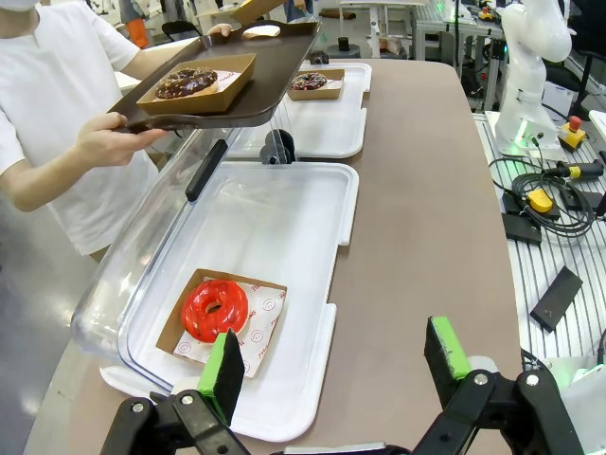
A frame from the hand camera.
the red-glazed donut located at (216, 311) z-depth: 426 millimetres.
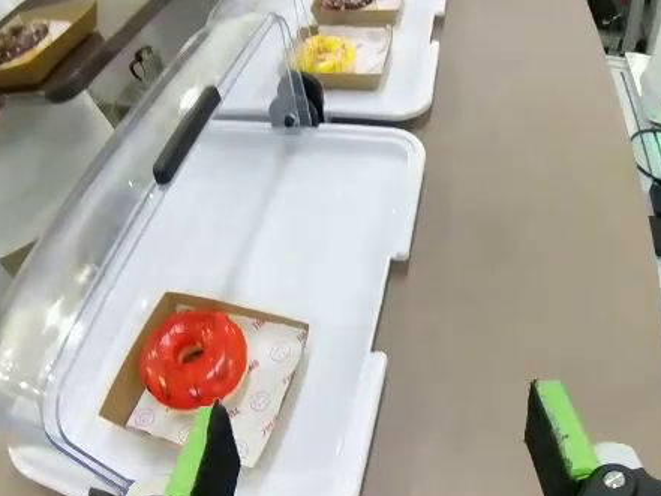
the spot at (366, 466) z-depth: 390 millimetres.
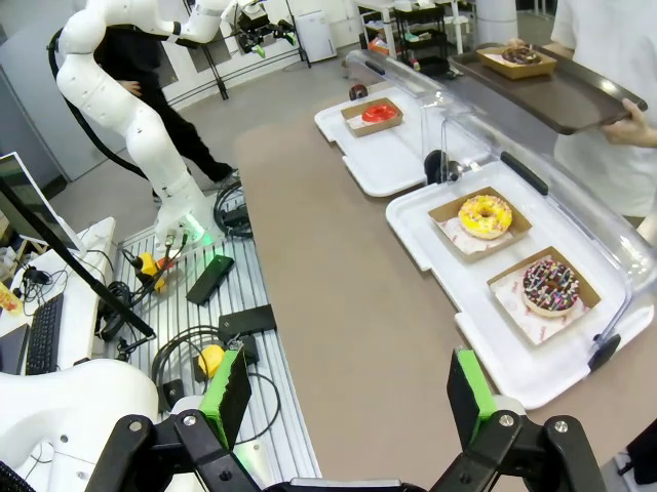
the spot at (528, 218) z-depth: 621 millimetres.
